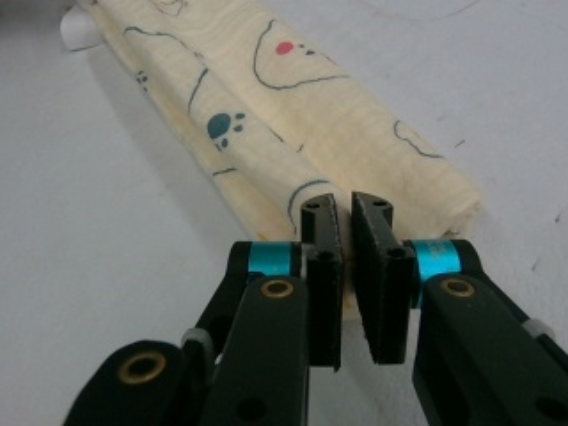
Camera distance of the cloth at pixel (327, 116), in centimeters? 14.9 cm
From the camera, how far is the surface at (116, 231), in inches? 6.4 in
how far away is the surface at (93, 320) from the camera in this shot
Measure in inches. 5.6 in
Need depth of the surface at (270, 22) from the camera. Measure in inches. 7.4 in
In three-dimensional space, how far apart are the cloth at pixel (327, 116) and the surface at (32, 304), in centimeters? 13.6 cm
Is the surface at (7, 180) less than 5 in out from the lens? no
